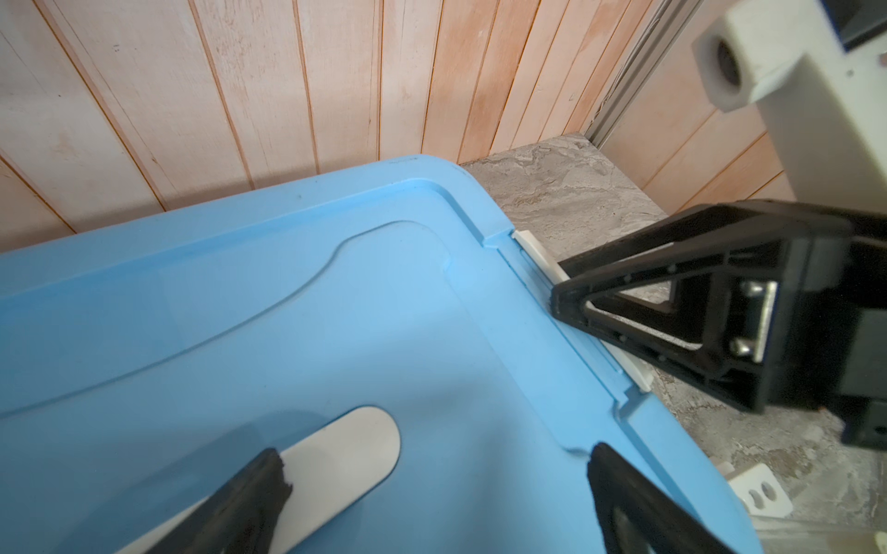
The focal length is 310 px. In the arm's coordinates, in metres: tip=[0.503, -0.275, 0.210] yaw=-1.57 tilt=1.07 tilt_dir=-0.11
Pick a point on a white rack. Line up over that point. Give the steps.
White rack: pixel (760, 492)
Going straight down, the gripper lands at: (422, 471)
Offset right in the image: about 0.319 m
Offset up in the image: about -0.001 m
Image right, in the arm's axes = (cos(yaw), sin(yaw)) = (cos(-1.57), sin(-1.57)) = (0.001, -1.000)
Image up, in the arm's axes = (-sin(yaw), cos(yaw)) = (1.000, 0.001)
Move = offset right * image right + offset up * image up = 0.319 * (0.001, -1.000) + (-0.001) * (1.000, 0.001) = (-0.001, -0.319) m
New position = tip + move = (0.503, -0.275) + (-0.001, -0.319) = (0.502, -0.594) m
Length of the move = sqrt((-0.001)^2 + (-0.319)^2) = 0.319 m
Already lined up (within 0.02 m)? 0.319 >= 0.02, so no
